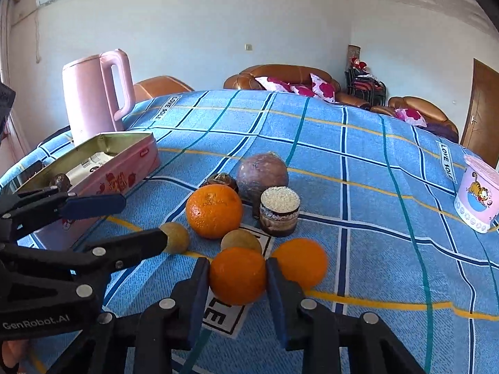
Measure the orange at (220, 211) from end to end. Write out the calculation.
True size ≈ 4.6 cm
Opposite edges: (185, 211), (242, 211)
Size in pixels = 242 − 185 = 57 px
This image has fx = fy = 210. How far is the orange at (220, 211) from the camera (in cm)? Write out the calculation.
Distance = focal length × true size ÷ size in pixels = 210 × 4.6 ÷ 57 = 16.9 cm
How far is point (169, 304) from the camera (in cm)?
7.2
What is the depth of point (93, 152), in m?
0.307
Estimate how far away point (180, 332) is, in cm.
6.2
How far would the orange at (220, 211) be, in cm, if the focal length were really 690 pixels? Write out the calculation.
Distance = focal length × true size ÷ size in pixels = 690 × 4.6 ÷ 57 = 55.7 cm
